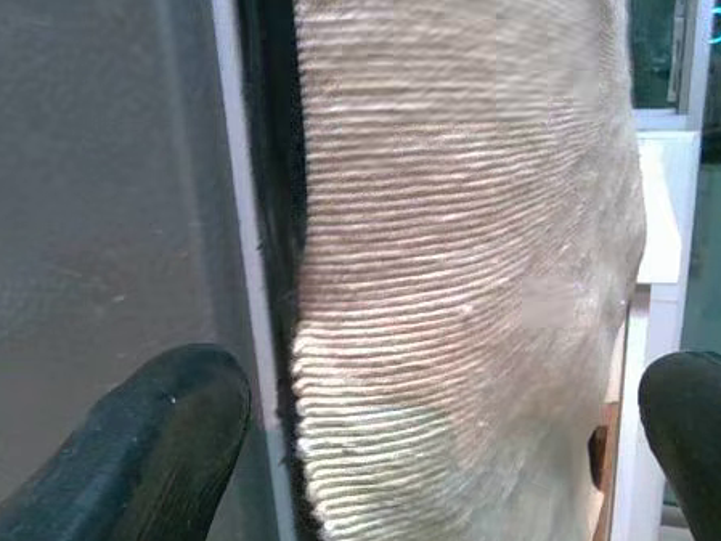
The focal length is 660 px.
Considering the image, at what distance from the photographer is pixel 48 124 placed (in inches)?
4.96

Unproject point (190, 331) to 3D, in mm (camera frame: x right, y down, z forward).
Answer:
(-34, 12, 132)

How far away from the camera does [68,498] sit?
0.062 meters

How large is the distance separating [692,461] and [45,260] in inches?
4.96

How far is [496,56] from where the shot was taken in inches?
3.77

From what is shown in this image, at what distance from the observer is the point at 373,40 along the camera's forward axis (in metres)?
0.086

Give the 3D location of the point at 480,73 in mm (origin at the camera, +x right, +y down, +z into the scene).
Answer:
(17, -28, 95)

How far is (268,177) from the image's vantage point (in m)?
0.100

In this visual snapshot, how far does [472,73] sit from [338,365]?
0.047 metres

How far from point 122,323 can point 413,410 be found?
0.070 meters

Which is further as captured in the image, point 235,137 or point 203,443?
point 235,137

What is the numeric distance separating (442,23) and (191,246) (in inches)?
2.45

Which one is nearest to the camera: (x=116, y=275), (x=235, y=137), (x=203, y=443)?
(x=203, y=443)

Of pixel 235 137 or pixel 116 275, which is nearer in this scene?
pixel 235 137

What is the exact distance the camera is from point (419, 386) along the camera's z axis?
10.0 centimetres

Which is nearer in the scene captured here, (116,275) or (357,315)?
(357,315)

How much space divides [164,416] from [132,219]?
62 mm

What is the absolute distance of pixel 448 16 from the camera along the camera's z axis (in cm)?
8.9

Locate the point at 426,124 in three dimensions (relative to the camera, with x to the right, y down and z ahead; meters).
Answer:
(0.009, -0.020, 0.092)

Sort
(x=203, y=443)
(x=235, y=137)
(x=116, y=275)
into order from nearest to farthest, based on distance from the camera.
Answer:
(x=203, y=443) < (x=235, y=137) < (x=116, y=275)

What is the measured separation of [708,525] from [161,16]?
11.1cm

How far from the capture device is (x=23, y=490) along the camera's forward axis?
0.067m

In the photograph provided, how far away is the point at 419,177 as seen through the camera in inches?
3.70
